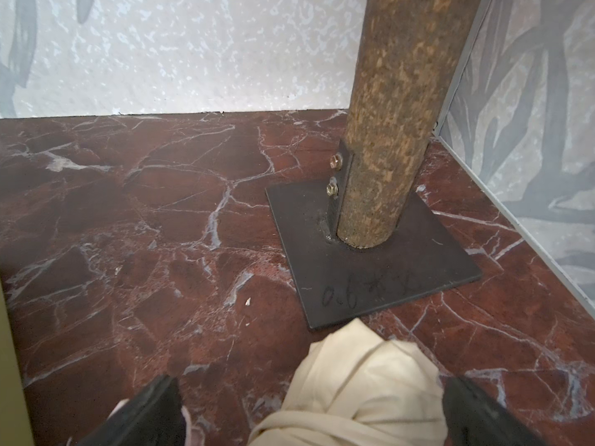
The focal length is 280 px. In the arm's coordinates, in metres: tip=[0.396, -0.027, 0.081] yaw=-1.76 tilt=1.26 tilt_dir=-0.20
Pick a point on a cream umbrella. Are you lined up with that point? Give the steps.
Cream umbrella: pixel (357, 407)
Where the gripper would land if lowered vertically: (310, 406)
Error right in the image ~ 0.017 m
Error up in the image ~ -0.001 m
Image right, in the arm's axes = (cos(yaw), sin(yaw)) = (cos(-1.76), sin(-1.76)) = (-0.188, -0.982)
Image up, in the arm's axes = (-sin(yaw), cos(yaw)) = (0.982, -0.188)
Move = error right * image right + error up * image up = 0.017 * (-0.188, -0.982) + (-0.001) * (0.982, -0.188) = (-0.004, -0.017) m
New position = tip + move = (0.396, -0.027) + (-0.004, -0.017) = (0.392, -0.044) m
Length of the move = sqrt((-0.004)**2 + (-0.017)**2) = 0.017 m
Lined up (within 0.02 m)? 0.017 < 0.02, so yes
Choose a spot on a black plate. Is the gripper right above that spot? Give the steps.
Black plate: pixel (374, 269)
Where the gripper would land if lowered vertically: (310, 406)
Error right in the image ~ 0.050 m
Error up in the image ~ 0.102 m
Image right, in the arm's axes = (cos(yaw), sin(yaw)) = (cos(-1.76), sin(-1.76)) = (-0.188, -0.982)
Image up, in the arm's axes = (-sin(yaw), cos(yaw)) = (0.982, -0.188)
Move = error right * image right + error up * image up = 0.050 * (-0.188, -0.982) + 0.102 * (0.982, -0.188) = (0.091, -0.068) m
New position = tip + move = (0.396, -0.027) + (0.091, -0.068) = (0.487, -0.095) m
Length of the move = sqrt(0.091**2 + (-0.068)**2) = 0.114 m
Lined up (within 0.02 m)? 0.114 >= 0.02, so no
